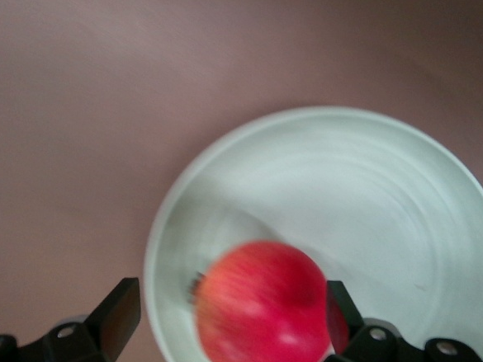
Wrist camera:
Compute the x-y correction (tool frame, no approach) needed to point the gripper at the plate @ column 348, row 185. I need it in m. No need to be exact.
right: 0.07 meters; up: 0.04 meters
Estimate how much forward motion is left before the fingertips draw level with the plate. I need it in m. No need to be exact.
0.06 meters
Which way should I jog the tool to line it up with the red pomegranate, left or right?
right
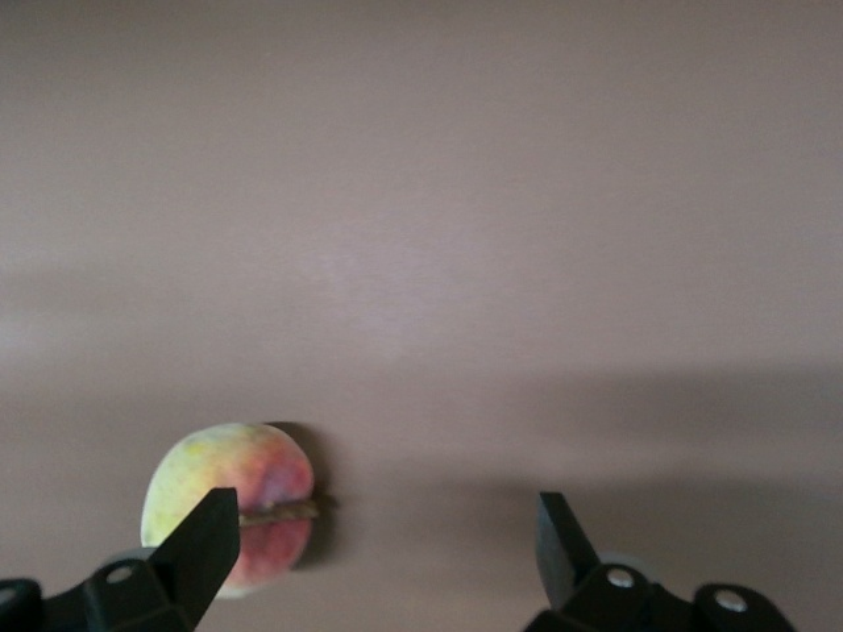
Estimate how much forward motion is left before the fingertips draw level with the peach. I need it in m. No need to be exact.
0.07 meters
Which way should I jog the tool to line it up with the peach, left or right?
left
